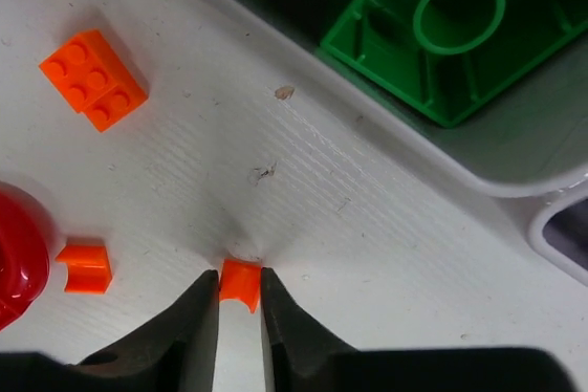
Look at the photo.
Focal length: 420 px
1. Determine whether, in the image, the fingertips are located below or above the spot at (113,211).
Below.
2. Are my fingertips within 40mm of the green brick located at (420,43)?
No.
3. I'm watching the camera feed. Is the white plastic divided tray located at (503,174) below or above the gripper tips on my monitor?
Above.
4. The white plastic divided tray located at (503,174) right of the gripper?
Yes.
